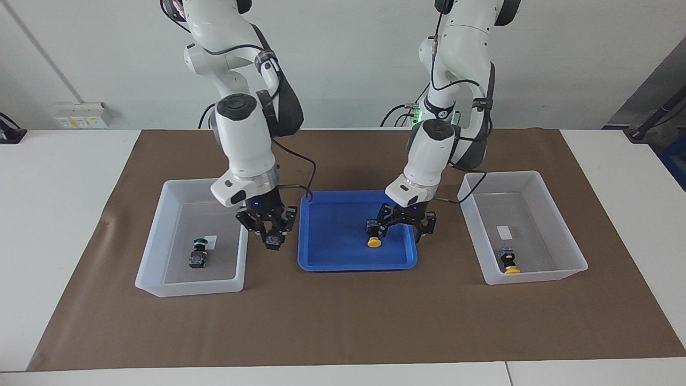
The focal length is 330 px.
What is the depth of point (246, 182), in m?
0.62
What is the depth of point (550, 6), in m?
1.53
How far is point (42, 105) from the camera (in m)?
1.83
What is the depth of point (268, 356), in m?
0.79
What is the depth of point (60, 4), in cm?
141.6
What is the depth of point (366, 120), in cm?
204.5
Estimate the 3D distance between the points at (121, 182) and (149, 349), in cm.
56.0
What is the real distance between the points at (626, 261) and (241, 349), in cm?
109.7
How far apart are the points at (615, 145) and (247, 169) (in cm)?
137.0
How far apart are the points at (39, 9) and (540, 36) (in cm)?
232.9
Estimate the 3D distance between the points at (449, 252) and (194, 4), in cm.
87.8
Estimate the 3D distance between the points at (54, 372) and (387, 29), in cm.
170.3
